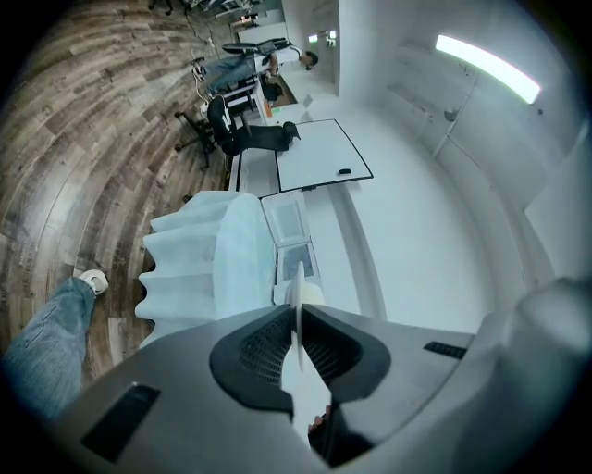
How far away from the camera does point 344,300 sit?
1.13 meters

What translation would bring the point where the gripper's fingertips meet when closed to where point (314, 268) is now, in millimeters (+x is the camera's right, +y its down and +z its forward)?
(101, 126, 682)

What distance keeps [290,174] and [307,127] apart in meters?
0.93

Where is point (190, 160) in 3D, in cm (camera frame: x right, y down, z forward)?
(-106.8, -77.1, 110.6)

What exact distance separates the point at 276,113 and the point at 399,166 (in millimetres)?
2290

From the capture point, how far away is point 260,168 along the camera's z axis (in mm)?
1784

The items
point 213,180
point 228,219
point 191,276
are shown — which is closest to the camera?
point 191,276

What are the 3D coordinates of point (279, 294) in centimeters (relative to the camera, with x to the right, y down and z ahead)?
(-8.0, 28.5, 65.4)

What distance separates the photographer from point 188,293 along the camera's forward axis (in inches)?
10.15

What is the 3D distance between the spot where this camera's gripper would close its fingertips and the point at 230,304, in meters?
0.30

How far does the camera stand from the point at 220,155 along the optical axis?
5.722 feet

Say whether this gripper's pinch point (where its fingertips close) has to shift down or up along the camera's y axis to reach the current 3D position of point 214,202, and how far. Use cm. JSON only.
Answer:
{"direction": "up", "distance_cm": 17.6}

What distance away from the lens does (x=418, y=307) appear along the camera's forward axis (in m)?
0.88

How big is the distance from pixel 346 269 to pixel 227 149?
171.7cm

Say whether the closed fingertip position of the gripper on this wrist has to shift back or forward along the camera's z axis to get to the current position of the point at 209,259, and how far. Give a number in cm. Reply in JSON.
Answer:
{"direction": "forward", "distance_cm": 18.7}

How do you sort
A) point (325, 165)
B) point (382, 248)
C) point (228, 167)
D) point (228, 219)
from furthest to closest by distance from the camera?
point (228, 167) > point (325, 165) > point (382, 248) > point (228, 219)

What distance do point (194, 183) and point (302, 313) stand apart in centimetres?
160.3

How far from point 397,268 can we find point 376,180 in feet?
3.10

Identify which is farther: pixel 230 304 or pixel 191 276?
pixel 230 304

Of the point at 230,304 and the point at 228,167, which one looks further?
the point at 228,167

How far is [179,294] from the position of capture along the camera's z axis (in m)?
0.25

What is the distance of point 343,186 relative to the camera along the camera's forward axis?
142.5 centimetres

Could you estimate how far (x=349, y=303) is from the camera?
1.12 metres

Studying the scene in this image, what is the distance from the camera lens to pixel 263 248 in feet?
2.33

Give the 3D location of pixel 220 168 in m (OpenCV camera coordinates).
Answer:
(-1.066, -0.962, 1.722)

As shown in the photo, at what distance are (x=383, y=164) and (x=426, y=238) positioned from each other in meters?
1.00

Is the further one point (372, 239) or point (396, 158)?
point (396, 158)
